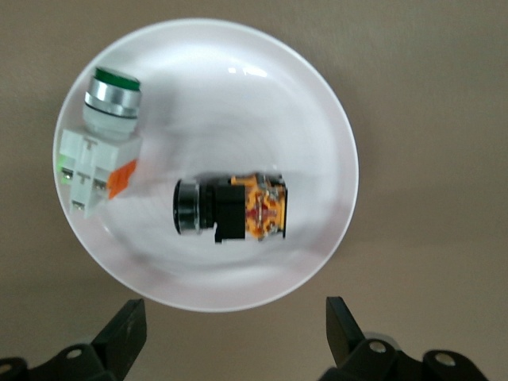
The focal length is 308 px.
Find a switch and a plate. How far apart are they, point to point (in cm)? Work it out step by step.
Switch: at (234, 209), depth: about 18.0 cm
Plate: at (317, 119), depth: about 18.3 cm
Gap across the image: about 7.3 cm
Depth gap = 18.3 - 18.0 = 0.3 cm
Distance = sqrt(gap across the image^2 + depth gap^2) = sqrt(7.3^2 + 0.3^2) = 7.3 cm
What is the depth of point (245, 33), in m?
0.16
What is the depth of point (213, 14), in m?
0.17
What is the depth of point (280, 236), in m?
0.21
